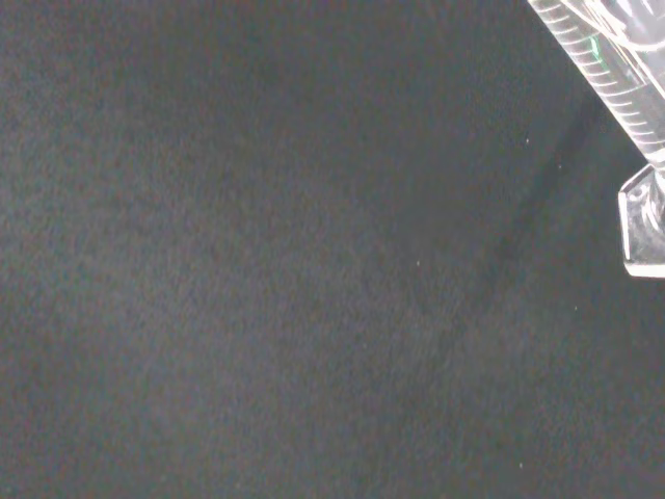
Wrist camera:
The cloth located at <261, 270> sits 27.3 cm from the camera.
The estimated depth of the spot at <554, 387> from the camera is 28.4 cm.
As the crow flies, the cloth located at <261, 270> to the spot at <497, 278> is 10.2 cm.
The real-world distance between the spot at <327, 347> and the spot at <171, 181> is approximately 9.8 cm.
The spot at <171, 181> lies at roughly 26.5 cm from the camera.
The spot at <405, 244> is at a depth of 27.1 cm.
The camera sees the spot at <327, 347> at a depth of 27.9 cm.
